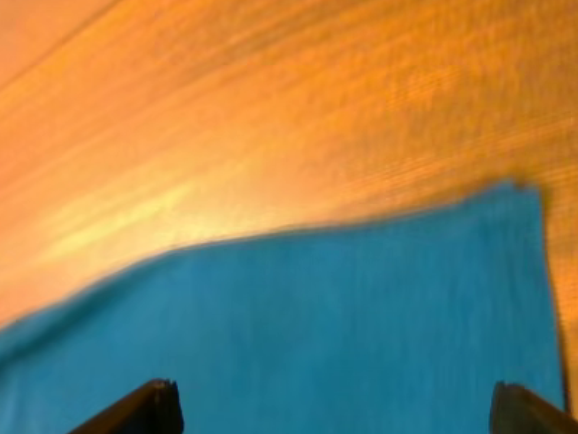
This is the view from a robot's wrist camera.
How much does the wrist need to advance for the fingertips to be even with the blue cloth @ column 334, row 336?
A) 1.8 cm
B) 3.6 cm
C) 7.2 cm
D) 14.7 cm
D
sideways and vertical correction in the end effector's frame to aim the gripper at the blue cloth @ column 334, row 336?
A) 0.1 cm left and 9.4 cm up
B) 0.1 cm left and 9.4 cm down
B
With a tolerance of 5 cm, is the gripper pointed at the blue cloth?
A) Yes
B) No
B
